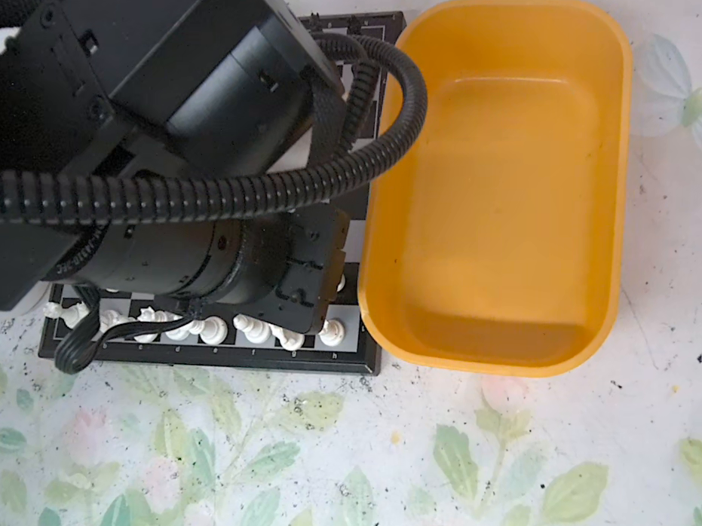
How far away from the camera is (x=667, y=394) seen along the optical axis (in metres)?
0.311

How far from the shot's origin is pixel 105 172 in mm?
172

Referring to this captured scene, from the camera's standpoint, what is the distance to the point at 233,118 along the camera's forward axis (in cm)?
17.9

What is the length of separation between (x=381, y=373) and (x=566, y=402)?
13.7cm

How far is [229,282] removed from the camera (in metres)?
0.248

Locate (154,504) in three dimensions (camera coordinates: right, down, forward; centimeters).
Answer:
(-14.7, 17.6, 40.5)

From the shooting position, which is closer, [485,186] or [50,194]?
[50,194]

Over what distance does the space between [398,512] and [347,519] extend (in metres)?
0.038

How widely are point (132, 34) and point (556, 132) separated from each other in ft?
1.038

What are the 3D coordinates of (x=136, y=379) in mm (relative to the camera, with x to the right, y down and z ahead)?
(-169, 92, 442)

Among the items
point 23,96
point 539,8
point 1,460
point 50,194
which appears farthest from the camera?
point 1,460

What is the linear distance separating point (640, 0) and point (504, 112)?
14.3 centimetres

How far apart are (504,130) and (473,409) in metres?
0.206

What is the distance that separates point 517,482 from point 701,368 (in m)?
0.148

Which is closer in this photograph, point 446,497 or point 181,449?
point 446,497

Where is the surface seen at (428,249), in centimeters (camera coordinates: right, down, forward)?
(6.3, -0.8, 39.2)

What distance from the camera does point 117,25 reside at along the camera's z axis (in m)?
0.166

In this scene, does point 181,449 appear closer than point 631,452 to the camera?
No

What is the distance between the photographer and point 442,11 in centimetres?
37.7

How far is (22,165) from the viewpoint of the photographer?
17.5 centimetres

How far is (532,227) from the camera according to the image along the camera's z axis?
1.220 ft

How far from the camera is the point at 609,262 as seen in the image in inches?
11.51

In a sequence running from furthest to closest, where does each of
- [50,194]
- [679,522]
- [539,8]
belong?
[539,8] > [679,522] > [50,194]
